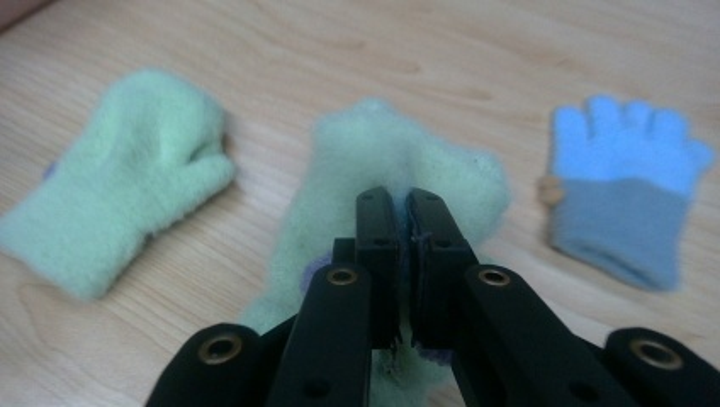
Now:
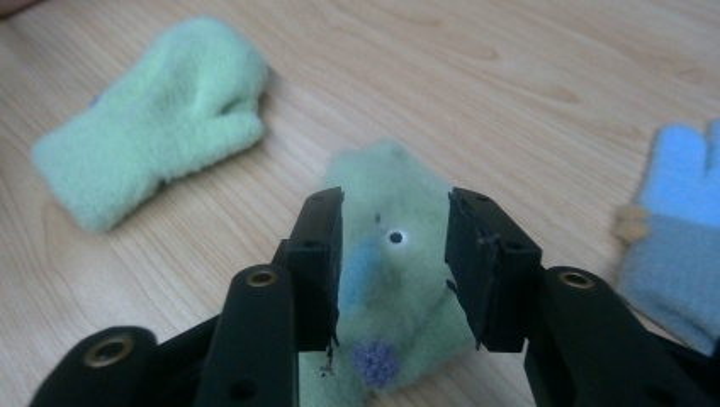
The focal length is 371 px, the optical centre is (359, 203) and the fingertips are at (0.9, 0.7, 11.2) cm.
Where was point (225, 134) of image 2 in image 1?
[201, 179]
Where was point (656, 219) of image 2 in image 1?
[566, 183]
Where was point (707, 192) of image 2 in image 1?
[596, 155]
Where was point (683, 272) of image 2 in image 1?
[593, 219]
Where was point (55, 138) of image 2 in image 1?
[18, 215]
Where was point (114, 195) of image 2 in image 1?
[105, 260]
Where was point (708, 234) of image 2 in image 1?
[603, 188]
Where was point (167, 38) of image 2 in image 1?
[114, 96]
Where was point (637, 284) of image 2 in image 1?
[565, 235]
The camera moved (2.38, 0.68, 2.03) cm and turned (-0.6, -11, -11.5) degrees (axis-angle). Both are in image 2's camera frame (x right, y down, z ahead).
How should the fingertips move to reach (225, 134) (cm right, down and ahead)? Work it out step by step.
Match in image 1: (201, 179)
Lens distortion: small
Corrected for the turn = (201, 179) rotated by (0.6, 11, 11.5) degrees = (287, 154)
Shift in x = 287 − 225 = 62 px
Pixels from centre = 287 − 359 = -72 px
Depth = (focal length × move right − pixels from centre × move ahead) ÷ shift = (371 × 2.38 − (-72) × 2.03) ÷ 62 = (882.98 − (-146.16)) ÷ 62 = 1029.14 ÷ 62 = 16.6 cm
Right of the camera = (x − centre x) × depth ÷ focal length = (225 − 359) × 16.6 ÷ 371 = -6.0 cm
Down from the camera = (y − centre y) × depth ÷ focal length = (134 − 203) × 16.6 ÷ 371 = -3.1 cm
From the fingertips = (right, down, depth) − fingertips = (-6.0, -3.1, 16.6) − (0.9, 0.7, 11.2) = (-6.9, -3.8, 5.4) cm
Would closing now pinch that exact spot? no
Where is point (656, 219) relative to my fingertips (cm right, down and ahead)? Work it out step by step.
Match in image 1: (566, 183)
Lens distortion: small
Corrected for the turn = (566, 183) rotated by (0.6, 11, 11.5) degrees = (672, 231)
Shift in x = 672 − 656 = 16 px
Pixels from centre = 672 − 359 = 313 px
Depth = (focal length × move right − pixels from centre × move ahead) ÷ shift = (371 × 2.38 − 313 × 2.03) ÷ 16 = (882.98 − 635.39) ÷ 16 = 247.59 ÷ 16 = 15.5 cm
Right of the camera ≈ 12.6 cm
Down from the camera ≈ 0.7 cm
From the fingertips = (right, down, depth) − fingertips = (12.6, 0.7, 15.5) − (0.9, 0.7, 11.2) = (11.7, 0.0, 4.3) cm
Would closing now pinch that exact spot? no
